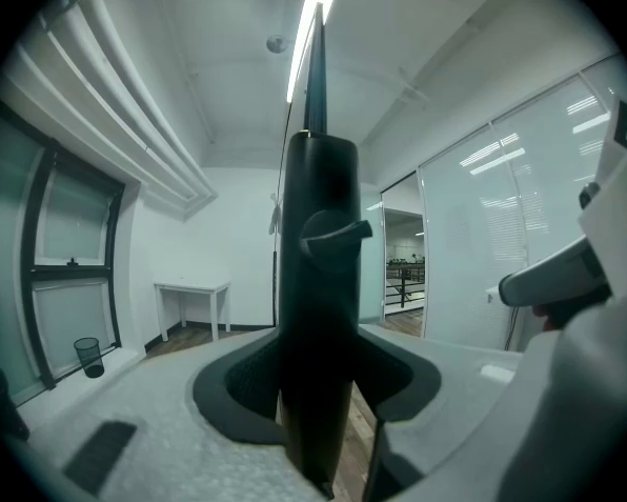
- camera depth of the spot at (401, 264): 3.13 m
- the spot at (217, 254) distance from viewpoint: 2.17 m
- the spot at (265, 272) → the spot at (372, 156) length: 3.03 m
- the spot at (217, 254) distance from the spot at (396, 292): 3.50 m
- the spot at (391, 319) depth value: 2.62 m
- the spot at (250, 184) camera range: 2.32 m
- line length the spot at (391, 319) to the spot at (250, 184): 3.37 m
